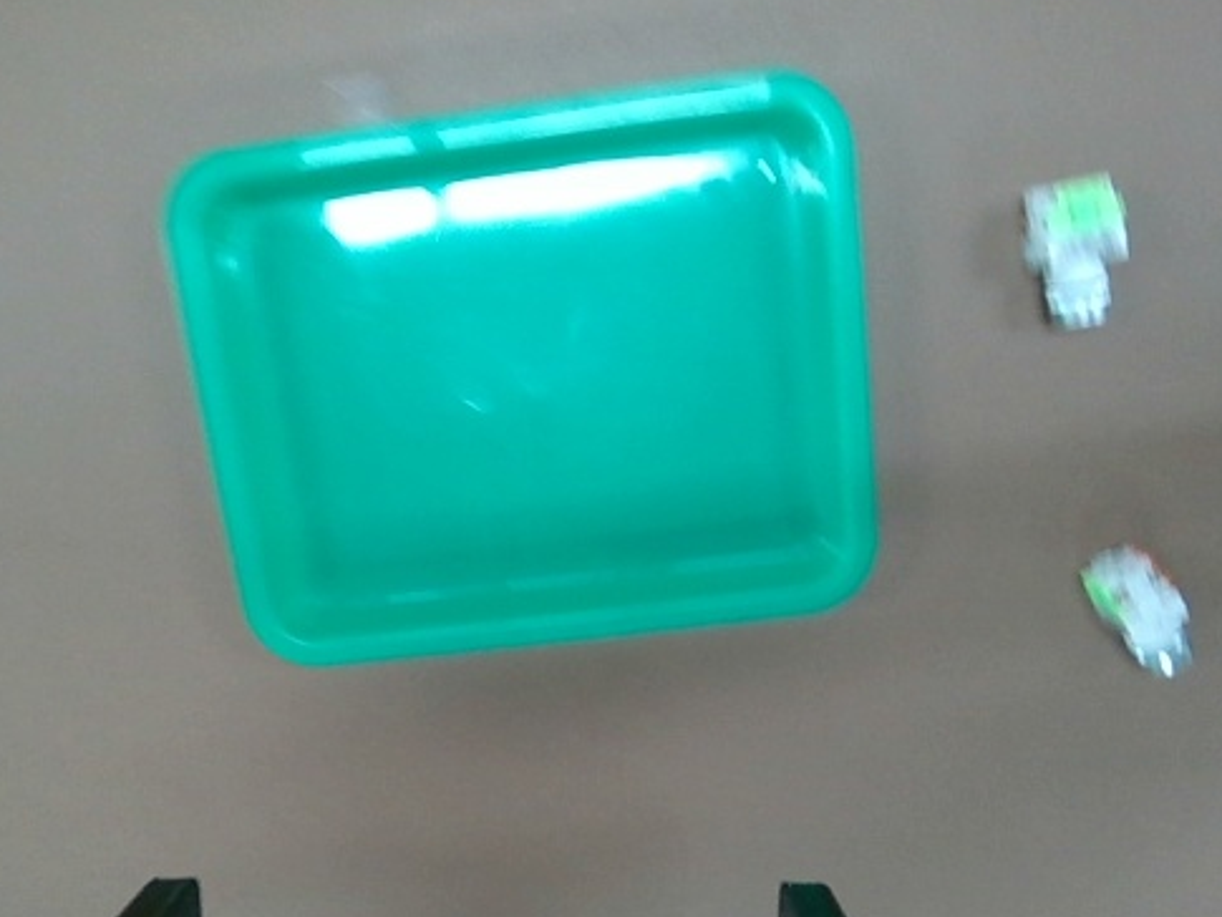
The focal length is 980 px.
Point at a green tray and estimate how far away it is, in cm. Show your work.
Position in the image: (532, 358)
Endpoints: (204, 419), (863, 331)
Size in the image = √((863 - 204)² + (419 - 331)²) = 665 px
True size ≈ 32.9 cm
Distance from the camera = focal length · true size / size in the image = 980 · 32.9 / 665 = 48.5 cm
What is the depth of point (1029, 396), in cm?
50.3
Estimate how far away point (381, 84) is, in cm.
48.0
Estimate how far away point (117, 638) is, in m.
0.554
